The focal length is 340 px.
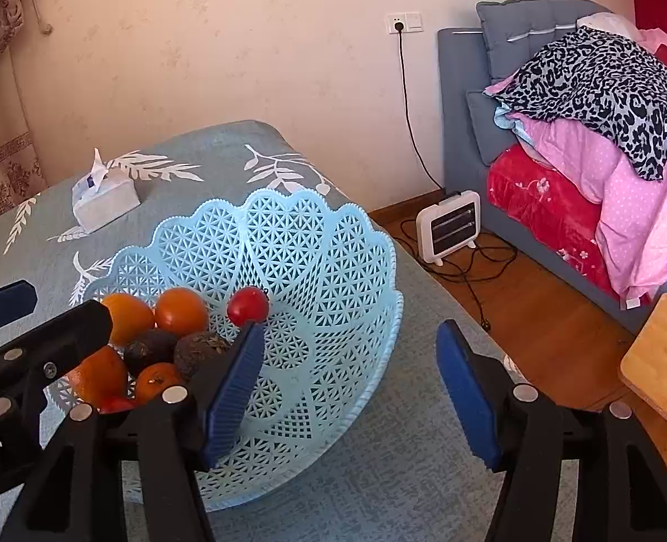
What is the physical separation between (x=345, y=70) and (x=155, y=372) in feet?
4.332

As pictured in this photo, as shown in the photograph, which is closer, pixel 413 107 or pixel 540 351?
pixel 540 351

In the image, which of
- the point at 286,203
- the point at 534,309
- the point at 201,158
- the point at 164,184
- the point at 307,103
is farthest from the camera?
the point at 307,103

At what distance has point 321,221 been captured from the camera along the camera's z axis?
0.223 metres

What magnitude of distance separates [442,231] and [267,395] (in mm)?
1227

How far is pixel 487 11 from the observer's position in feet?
3.238

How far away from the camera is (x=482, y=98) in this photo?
1.179 metres

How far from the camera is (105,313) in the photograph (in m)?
0.111

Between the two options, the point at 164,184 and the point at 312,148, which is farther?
the point at 312,148

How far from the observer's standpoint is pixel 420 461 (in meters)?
0.135

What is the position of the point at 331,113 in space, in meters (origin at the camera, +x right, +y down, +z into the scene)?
(-0.011, -0.621, 1.259)

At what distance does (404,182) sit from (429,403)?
1508mm

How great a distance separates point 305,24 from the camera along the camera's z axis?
102.2 centimetres

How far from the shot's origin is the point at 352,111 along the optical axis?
1.283 metres

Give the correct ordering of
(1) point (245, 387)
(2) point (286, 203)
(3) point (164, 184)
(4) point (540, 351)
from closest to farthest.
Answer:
(1) point (245, 387), (2) point (286, 203), (3) point (164, 184), (4) point (540, 351)

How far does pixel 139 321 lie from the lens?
189 mm

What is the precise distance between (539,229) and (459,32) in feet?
2.960

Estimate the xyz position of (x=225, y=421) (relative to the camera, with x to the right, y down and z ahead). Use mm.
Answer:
(-28, 39, 80)

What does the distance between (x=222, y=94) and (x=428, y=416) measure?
4.041 feet

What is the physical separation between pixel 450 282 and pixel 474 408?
49.56 inches

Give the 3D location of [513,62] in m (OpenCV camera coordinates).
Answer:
(0.770, -0.880, 1.120)

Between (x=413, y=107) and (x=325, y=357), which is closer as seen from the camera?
(x=325, y=357)

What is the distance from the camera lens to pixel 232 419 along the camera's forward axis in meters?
0.085
